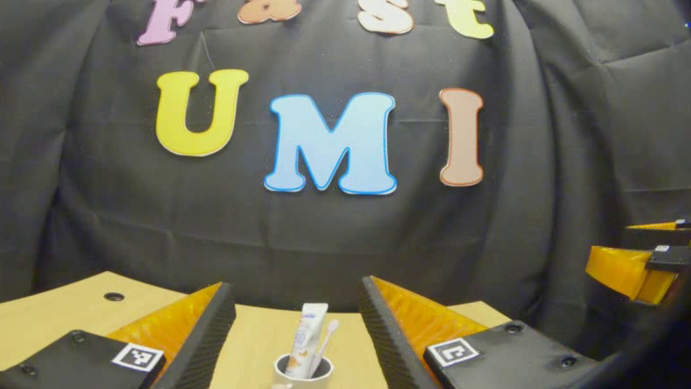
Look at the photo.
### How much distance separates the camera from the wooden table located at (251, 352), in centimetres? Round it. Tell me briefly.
Maybe 48cm.

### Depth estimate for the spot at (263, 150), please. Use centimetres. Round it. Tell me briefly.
Somewhere near 73cm.

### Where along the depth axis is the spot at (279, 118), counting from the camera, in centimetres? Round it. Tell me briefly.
72cm, roughly.

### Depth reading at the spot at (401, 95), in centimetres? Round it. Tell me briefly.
Close to 76cm.

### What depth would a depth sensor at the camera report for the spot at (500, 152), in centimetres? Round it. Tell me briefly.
Around 80cm.

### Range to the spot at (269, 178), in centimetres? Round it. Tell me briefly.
73cm or so.

